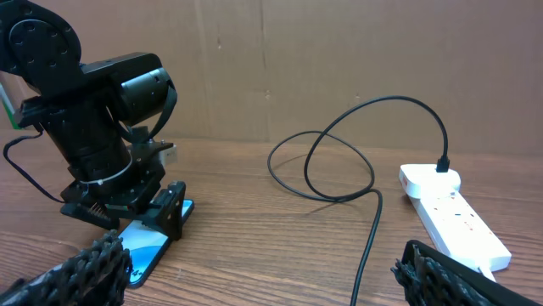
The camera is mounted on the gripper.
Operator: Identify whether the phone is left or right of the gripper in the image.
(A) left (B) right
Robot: (A)
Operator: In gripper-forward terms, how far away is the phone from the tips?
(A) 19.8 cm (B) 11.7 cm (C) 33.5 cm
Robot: (A)
